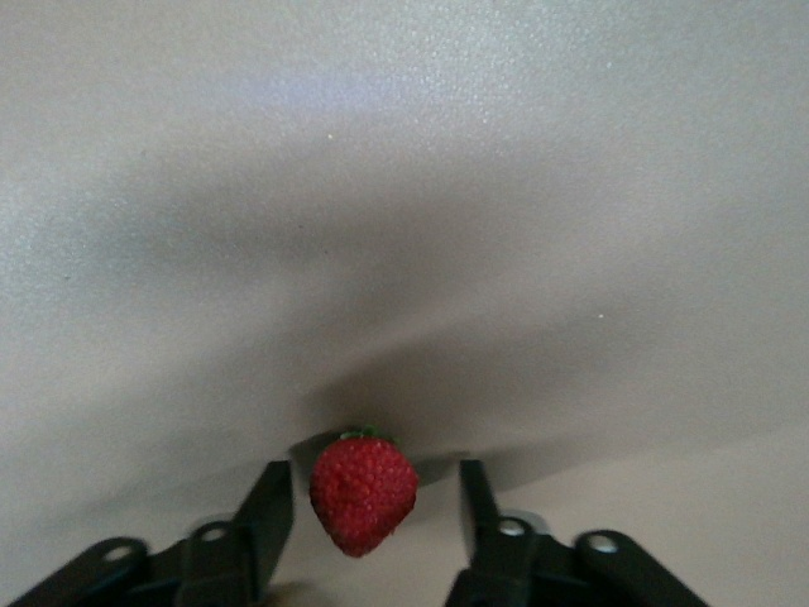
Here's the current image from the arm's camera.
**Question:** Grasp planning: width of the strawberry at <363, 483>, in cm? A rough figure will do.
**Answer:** 3 cm

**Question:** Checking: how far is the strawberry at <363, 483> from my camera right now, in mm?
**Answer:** 140 mm

